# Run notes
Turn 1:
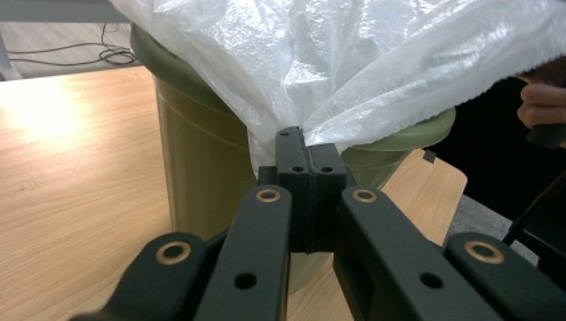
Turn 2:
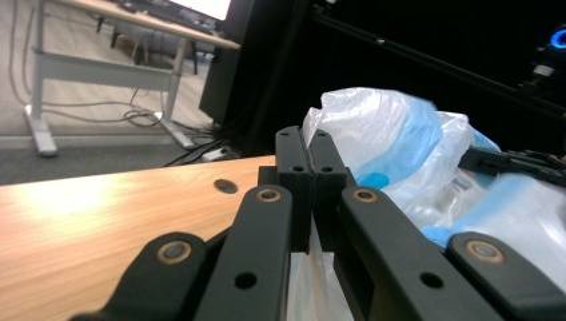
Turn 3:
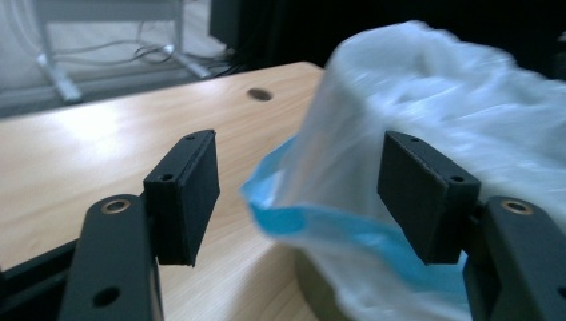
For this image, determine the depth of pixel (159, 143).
Estimated at 381 millimeters.
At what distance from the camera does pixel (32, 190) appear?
Estimated at 286 millimeters.
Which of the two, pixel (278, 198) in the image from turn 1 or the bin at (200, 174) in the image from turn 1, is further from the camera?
The bin at (200, 174) in the image from turn 1.
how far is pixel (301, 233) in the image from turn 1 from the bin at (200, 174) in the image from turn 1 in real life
Roughly 99 millimeters.
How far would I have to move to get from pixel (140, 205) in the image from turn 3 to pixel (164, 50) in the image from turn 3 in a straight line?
Straight line: 2286 millimeters.
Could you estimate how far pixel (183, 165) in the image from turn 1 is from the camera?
178 millimeters, roughly.
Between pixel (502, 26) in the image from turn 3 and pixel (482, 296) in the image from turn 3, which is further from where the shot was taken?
Farther: pixel (502, 26) in the image from turn 3
